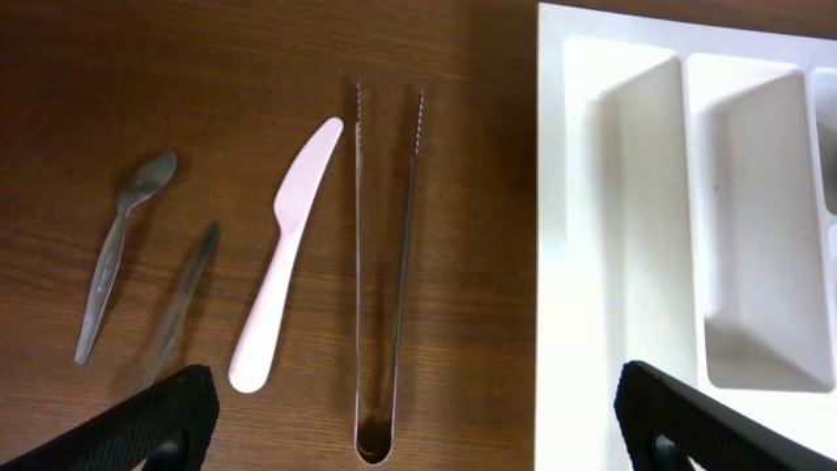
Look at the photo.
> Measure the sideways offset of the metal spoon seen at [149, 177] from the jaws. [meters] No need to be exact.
Left 0.16 m
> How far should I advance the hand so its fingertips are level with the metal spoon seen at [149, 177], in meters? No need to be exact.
Approx. 0.17 m
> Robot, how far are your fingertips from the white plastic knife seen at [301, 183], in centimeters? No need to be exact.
Approx. 19 cm
